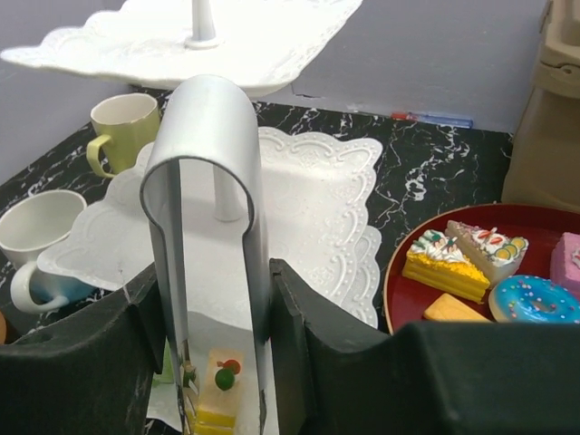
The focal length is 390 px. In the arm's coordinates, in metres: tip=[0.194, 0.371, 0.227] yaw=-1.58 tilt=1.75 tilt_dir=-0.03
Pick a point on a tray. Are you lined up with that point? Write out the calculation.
Tray: pixel (533, 222)
Where the gripper would land if it went straight down: (218, 267)
Offset right in the picture ≈ 0.308 m
Offset up in the picture ≈ 0.213 m
Picture right, in the arm's axes = (cos(yaw), sin(yaw)) = (cos(-1.58), sin(-1.58)) = (-0.009, -1.000)
Picture up, in the arm's axes = (-sin(yaw), cos(yaw)) = (1.000, -0.009)
Move = offset right · picture right + offset up · picture up = 0.308 · (-0.009, -1.000) + 0.213 · (1.000, -0.009) = (0.210, -0.310) m
Goal = tip + move = (0.194, 0.371) + (0.210, -0.310) = (0.404, 0.061) m
Length of the move = √(0.210² + (-0.310)²) = 0.374 m
Lined up (within 0.02 m)? 0.374 ≥ 0.02, so no
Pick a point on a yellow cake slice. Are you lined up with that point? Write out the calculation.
Yellow cake slice: pixel (437, 266)
Where the gripper would land if it went straight down: (218, 267)
Offset right in the picture ≈ 0.175 m
Offset up in the picture ≈ 0.145 m
Picture right, in the arm's axes = (cos(yaw), sin(yaw)) = (cos(-1.58), sin(-1.58)) = (-0.009, -1.000)
Picture up, in the arm's axes = (-sin(yaw), cos(yaw)) = (1.000, -0.009)
Move = offset right · picture right + offset up · picture up = 0.175 · (-0.009, -1.000) + 0.145 · (1.000, -0.009) = (0.143, -0.176) m
Goal = tip + move = (0.194, 0.371) + (0.143, -0.176) = (0.337, 0.195) m
Length of the move = √(0.143² + (-0.176)²) = 0.227 m
Lined up (within 0.02 m)? 0.227 ≥ 0.02, so no
